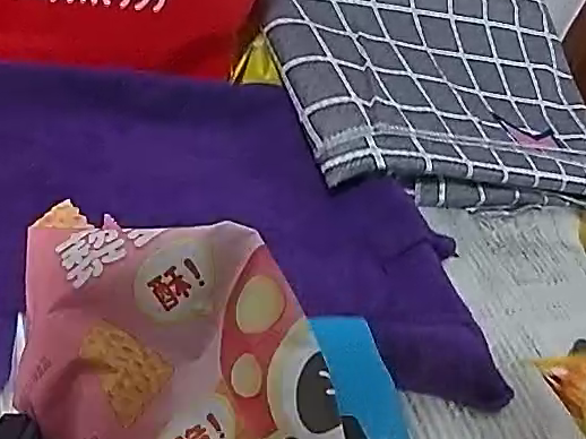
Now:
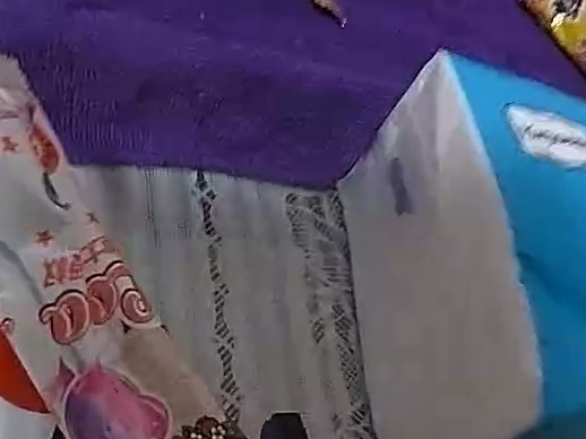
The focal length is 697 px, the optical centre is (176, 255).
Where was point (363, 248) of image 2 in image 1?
hidden
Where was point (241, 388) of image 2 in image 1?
out of view
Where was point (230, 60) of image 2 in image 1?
out of view
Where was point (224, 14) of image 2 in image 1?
out of view
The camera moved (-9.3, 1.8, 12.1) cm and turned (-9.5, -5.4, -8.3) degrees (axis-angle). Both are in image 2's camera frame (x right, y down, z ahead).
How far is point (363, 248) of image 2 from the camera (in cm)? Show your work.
Same point in image 1: hidden, so can't triangulate
Estimated depth ≈ 17.1 cm
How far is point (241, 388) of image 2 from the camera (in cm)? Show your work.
Same point in image 1: out of view, so can't triangulate
Estimated depth ≈ 15.2 cm
